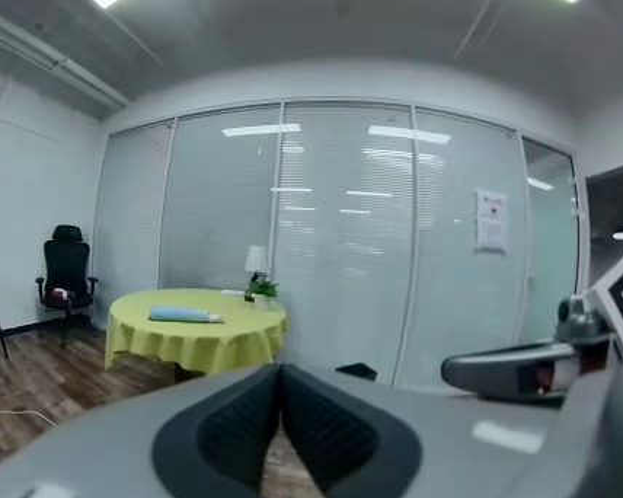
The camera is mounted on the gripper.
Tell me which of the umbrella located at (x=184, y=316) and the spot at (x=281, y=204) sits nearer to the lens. The umbrella located at (x=184, y=316).
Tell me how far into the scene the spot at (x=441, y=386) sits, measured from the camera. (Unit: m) About 1.568 m.
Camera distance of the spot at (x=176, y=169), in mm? About 1724 mm.
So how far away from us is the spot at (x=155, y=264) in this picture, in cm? About 170.6 cm.
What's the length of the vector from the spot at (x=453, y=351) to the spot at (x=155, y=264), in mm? About 2693 mm.
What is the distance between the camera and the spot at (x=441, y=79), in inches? About 64.4 in.
